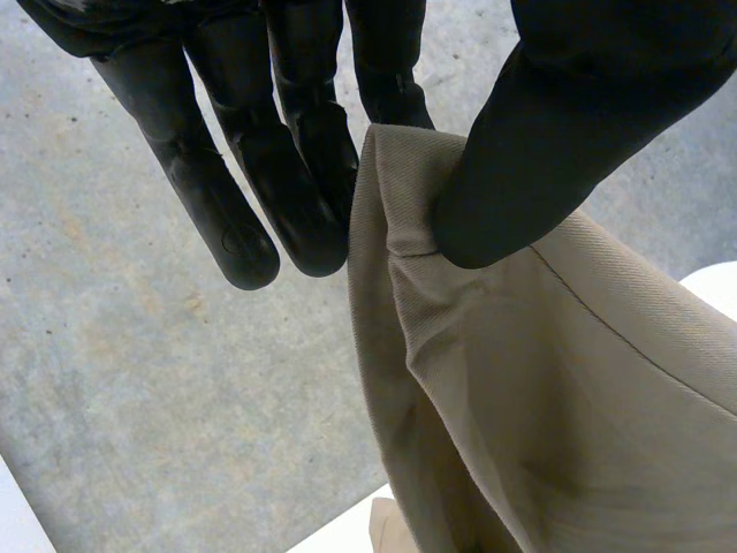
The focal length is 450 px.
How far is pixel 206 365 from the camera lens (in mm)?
701

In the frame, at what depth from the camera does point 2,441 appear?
63.4cm

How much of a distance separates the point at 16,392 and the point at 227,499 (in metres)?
0.341

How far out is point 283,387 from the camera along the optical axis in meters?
0.725

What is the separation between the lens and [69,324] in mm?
663

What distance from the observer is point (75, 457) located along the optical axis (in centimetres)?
65.2

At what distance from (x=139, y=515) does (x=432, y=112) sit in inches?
31.97

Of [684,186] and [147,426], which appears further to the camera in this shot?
[684,186]

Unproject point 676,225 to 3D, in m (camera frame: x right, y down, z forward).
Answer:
(0.634, -0.114, 0.926)

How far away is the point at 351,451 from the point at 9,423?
1.638 feet

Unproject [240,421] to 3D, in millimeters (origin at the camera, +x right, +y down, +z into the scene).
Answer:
(-203, 221, 706)

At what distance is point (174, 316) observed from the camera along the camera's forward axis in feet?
2.284

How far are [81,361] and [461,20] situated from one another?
87.8 cm

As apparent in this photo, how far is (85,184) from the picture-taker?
0.682m

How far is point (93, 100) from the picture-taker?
69.3 centimetres

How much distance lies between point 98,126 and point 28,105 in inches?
3.90

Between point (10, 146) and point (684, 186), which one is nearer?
point (10, 146)

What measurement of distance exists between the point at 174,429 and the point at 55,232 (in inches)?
13.56

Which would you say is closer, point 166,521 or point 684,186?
point 166,521

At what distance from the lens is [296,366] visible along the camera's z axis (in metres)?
0.732

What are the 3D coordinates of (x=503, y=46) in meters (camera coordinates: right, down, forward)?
(0.260, -0.452, 0.868)
